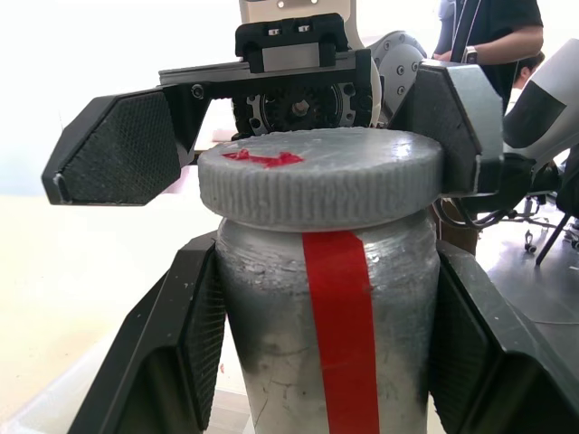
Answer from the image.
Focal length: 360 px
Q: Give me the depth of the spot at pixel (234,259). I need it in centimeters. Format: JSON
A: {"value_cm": 7.0}
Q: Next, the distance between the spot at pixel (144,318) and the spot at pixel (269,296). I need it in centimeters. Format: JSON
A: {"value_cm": 2.4}
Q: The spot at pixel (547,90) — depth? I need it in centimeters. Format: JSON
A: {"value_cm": 29.2}
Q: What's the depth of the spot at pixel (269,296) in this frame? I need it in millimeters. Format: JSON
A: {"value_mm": 66}
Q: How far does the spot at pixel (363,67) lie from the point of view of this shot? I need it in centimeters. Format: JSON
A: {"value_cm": 12.2}
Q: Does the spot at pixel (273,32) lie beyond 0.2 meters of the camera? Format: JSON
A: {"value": false}
